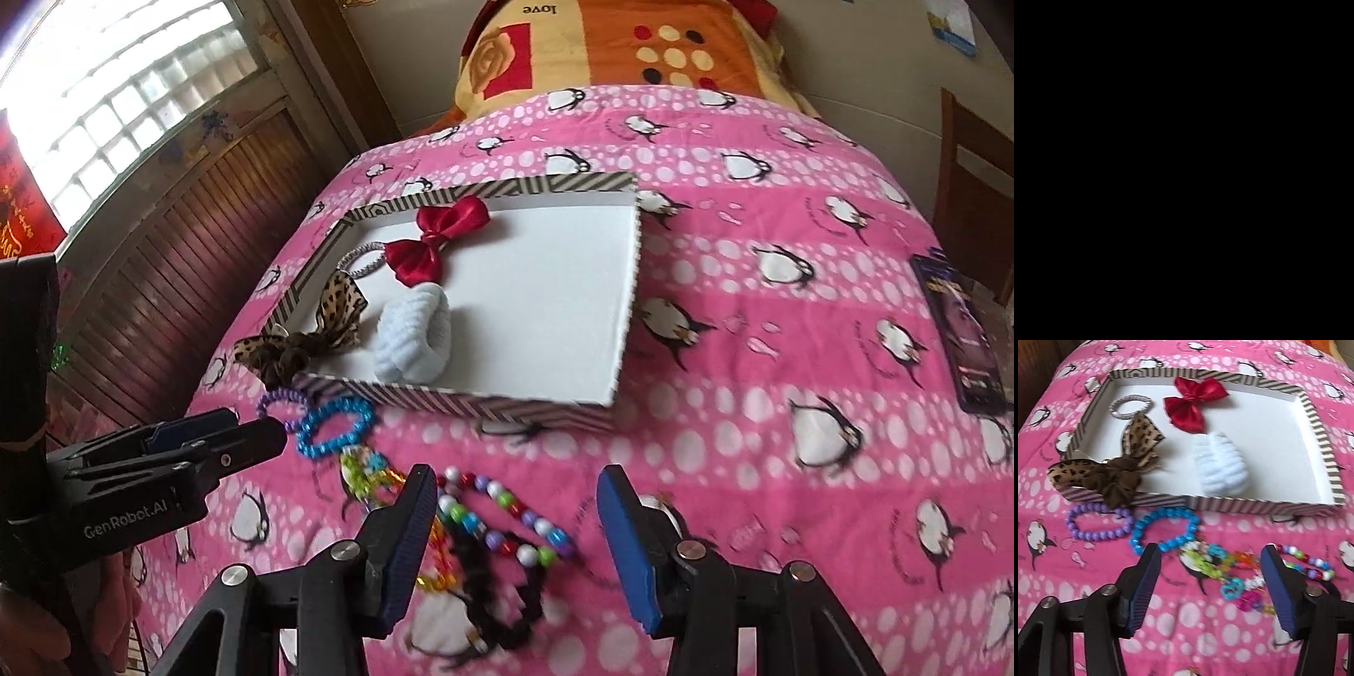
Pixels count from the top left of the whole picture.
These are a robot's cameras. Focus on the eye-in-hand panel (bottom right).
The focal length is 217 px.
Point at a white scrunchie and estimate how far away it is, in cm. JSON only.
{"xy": [1221, 470], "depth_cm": 21.2}
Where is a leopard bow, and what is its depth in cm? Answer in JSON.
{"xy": [1115, 468], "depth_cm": 19.3}
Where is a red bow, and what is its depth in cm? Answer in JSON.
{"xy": [1193, 404], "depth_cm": 28.8}
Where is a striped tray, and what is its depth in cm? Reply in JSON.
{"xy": [1326, 451], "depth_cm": 25.9}
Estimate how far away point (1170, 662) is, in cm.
15.8
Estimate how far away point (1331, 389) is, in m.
0.38
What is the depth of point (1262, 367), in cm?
37.0
